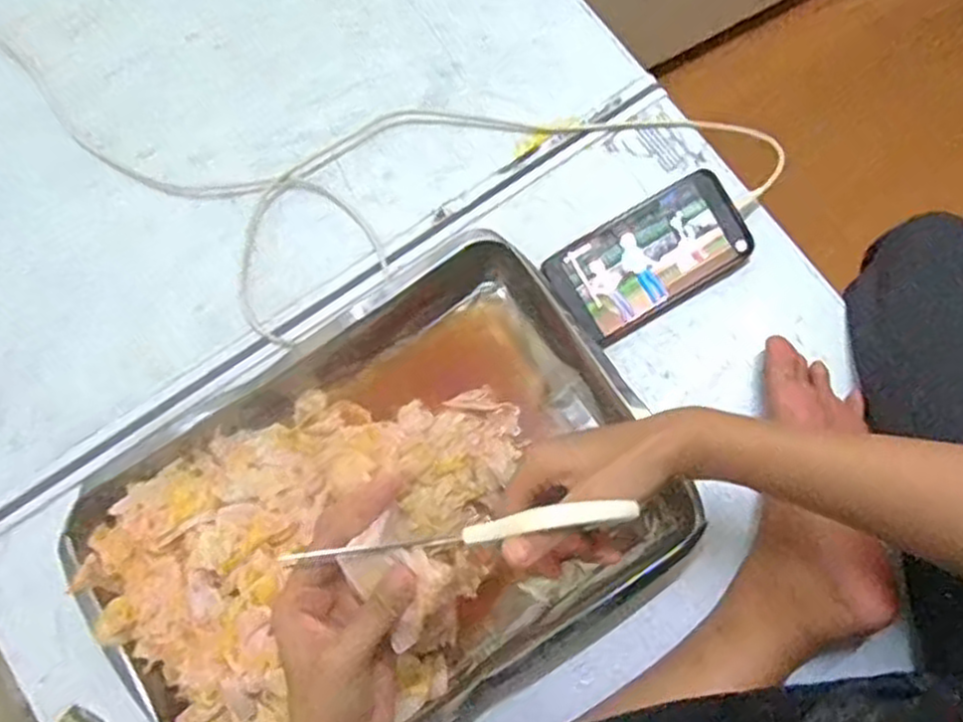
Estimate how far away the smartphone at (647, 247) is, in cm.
61.9
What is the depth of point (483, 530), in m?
0.417
